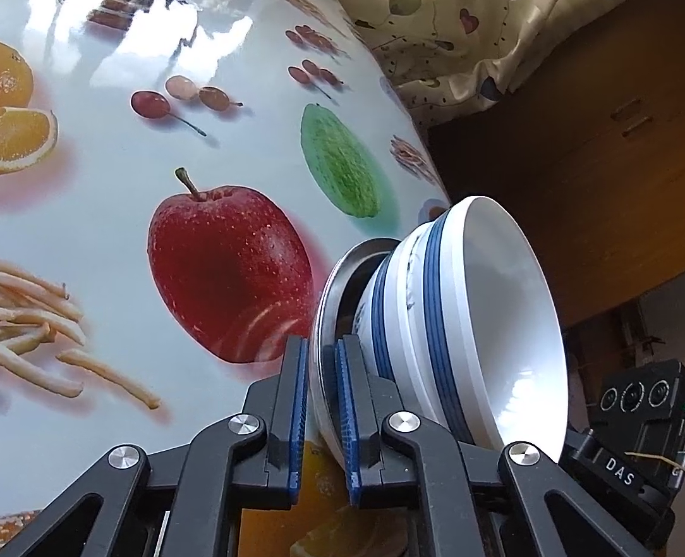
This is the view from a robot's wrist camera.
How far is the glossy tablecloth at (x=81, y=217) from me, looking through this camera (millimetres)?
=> 115 mm
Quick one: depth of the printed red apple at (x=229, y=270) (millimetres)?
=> 158 mm
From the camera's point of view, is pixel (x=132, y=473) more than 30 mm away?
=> yes
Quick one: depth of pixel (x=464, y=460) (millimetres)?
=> 75 mm
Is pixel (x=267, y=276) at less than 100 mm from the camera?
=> no
